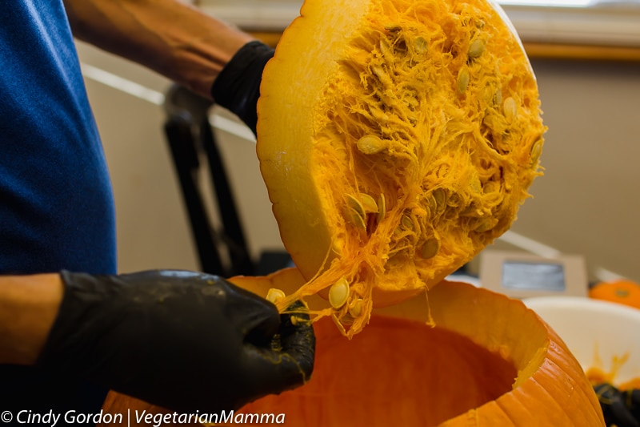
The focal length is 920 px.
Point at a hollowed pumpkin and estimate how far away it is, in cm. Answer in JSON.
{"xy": [434, 365], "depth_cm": 72.1}
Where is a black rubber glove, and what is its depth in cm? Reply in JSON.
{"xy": [177, 340], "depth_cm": 53.7}
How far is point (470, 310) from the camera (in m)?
0.69
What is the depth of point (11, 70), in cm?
66.8
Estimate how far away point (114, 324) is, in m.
0.54
